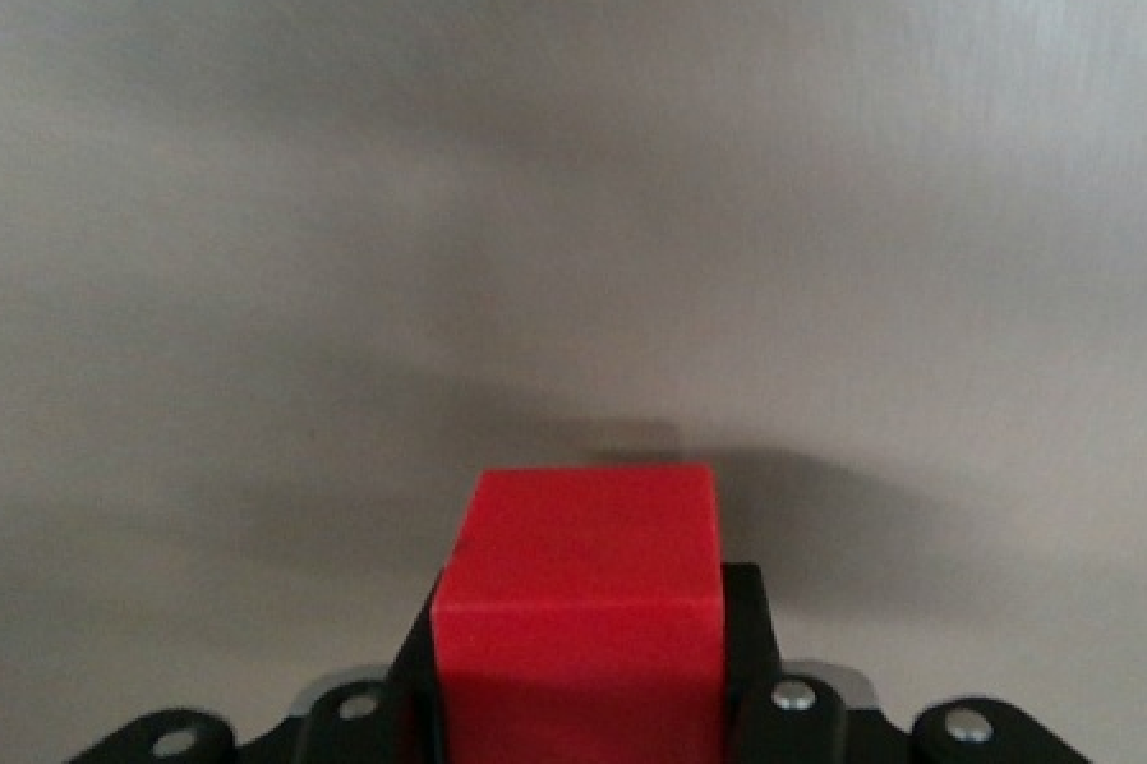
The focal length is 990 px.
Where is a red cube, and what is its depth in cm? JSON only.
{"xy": [576, 604], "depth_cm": 11.9}
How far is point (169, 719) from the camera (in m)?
0.110
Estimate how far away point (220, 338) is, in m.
0.165
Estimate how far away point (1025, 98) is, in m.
0.147
